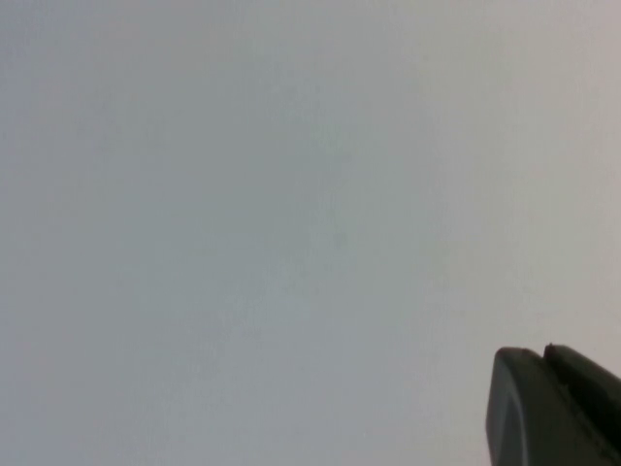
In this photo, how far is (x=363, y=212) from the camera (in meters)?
0.480

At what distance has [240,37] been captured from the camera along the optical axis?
0.455 m

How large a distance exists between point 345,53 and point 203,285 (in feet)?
0.707

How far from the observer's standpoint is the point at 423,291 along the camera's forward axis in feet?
1.619

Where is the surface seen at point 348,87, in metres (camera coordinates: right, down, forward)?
(0.028, -0.120, 0.469)

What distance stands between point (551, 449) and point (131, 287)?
425 mm

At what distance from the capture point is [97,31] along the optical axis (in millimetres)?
442

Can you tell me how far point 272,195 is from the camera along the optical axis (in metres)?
0.470

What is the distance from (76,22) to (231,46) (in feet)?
0.373

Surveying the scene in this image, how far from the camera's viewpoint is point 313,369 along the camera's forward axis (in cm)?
49.0

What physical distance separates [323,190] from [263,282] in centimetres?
8.9

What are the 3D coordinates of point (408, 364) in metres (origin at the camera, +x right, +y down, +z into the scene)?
(0.081, 0.106, 0.499)

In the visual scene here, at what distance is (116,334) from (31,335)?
2.51 inches

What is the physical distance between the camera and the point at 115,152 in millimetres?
454

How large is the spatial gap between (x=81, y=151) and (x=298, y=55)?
0.596 ft

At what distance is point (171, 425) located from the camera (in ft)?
1.576

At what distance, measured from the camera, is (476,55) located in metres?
0.478

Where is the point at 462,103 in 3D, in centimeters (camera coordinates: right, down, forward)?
(12.1, -11.0, 48.1)
